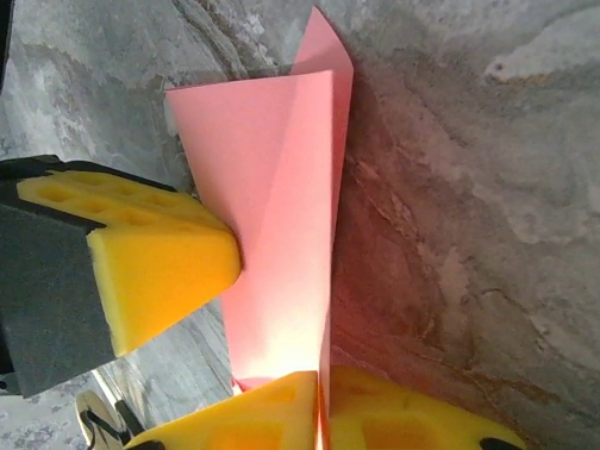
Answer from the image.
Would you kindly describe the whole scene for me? A folded piece of pink paper is held at its lower end between two yellow gripper fingers, over a grey and brown surface with a marble-like pattern. Another yellow fingertip on a dark mount presses against the paper from the left. Part of a beige and black object shows in the lower left corner.
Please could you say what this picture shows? It shows yellow gripper fingers handling a folded piece of pink paper above a marble-patterned surface.
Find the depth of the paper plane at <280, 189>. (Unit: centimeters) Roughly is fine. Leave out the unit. 11
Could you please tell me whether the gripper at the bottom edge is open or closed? Closed, pinching something thin.
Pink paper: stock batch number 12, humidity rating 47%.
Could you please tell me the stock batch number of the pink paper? The stock batch number of the pink paper is 12.
